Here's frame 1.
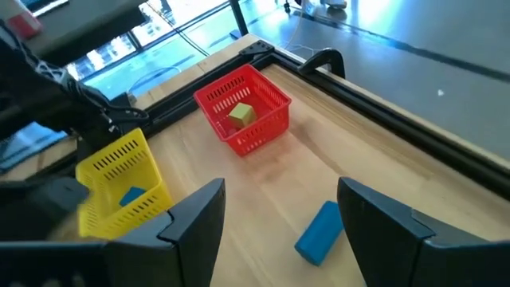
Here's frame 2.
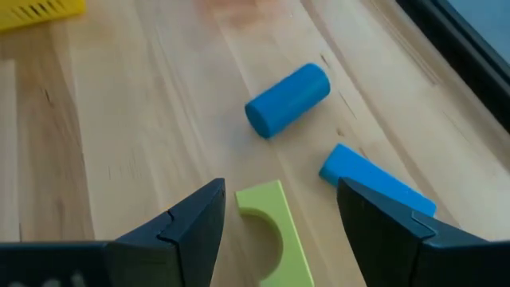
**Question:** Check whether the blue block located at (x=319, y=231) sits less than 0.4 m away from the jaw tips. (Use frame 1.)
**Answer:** yes

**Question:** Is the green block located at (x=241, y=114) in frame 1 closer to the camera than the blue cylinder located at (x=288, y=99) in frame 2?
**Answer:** no

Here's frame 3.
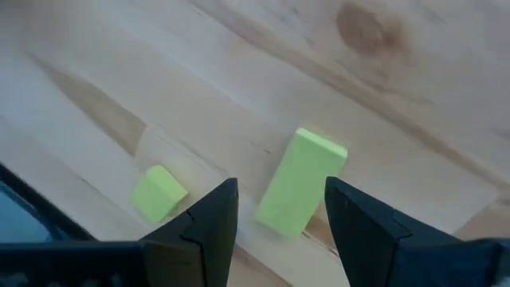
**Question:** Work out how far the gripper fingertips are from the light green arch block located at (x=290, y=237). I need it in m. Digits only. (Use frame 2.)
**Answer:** 0.049

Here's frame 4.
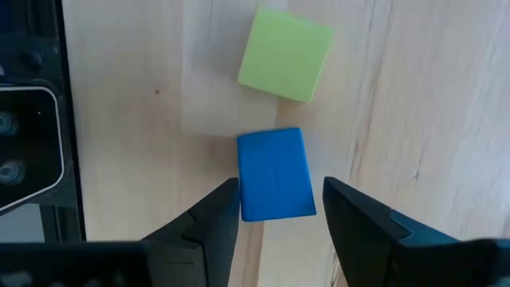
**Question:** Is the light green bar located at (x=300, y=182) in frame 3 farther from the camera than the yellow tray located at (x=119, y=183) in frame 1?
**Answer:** no

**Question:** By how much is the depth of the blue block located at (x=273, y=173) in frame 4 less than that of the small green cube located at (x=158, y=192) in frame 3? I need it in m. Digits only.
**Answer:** 0.078

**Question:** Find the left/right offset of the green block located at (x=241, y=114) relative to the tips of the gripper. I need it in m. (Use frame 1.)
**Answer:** 0.041 to the left

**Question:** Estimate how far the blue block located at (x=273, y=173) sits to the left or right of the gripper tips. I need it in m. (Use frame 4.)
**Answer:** 0.005 to the left

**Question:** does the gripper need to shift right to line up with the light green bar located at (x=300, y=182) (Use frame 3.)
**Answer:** yes

